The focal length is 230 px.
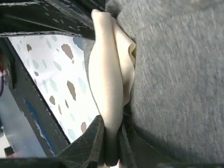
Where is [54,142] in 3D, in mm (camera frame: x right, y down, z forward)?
(-80, 82, 318)

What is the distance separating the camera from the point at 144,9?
0.309 ft

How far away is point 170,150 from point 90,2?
84 mm

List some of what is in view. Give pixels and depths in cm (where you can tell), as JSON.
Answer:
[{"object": "grey cloth", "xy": [214, 53], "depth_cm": 7.9}, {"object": "cream band", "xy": [109, 76]}]

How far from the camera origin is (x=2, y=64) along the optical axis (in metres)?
0.41

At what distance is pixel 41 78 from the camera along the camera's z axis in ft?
0.93

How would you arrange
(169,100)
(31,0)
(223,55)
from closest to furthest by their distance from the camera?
(223,55), (169,100), (31,0)

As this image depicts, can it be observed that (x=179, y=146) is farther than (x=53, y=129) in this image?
No

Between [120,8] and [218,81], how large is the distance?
5.9 centimetres

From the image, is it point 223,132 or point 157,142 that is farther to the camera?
point 157,142

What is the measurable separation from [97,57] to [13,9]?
0.06 m

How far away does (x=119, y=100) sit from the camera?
0.378ft

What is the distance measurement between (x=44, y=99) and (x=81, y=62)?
0.14 metres

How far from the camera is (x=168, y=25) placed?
9.0 centimetres

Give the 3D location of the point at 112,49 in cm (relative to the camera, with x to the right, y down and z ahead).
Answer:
(0.0, -1.7, 11.2)

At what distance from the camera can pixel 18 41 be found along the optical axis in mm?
319

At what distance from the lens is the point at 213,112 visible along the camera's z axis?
0.09 metres

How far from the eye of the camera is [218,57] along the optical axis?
7.9cm
